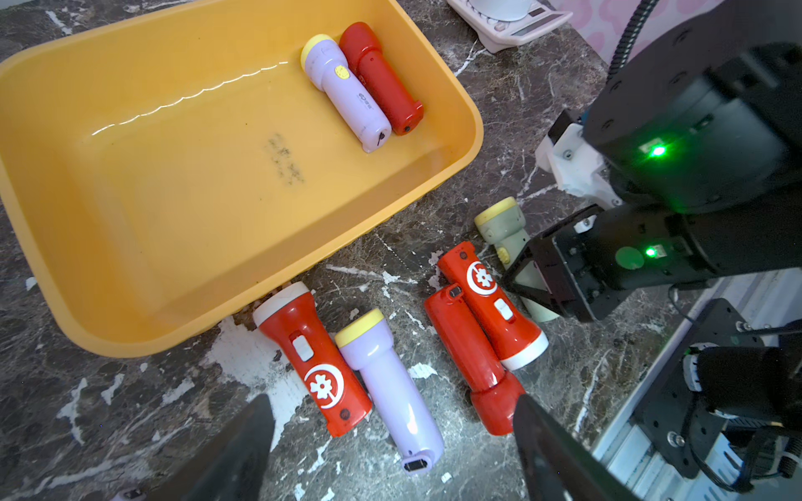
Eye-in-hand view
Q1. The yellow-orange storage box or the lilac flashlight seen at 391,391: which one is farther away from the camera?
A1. The yellow-orange storage box

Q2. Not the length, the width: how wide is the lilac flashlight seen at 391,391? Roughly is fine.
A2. 36 millimeters

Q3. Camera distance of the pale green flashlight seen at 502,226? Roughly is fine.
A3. 288 millimeters

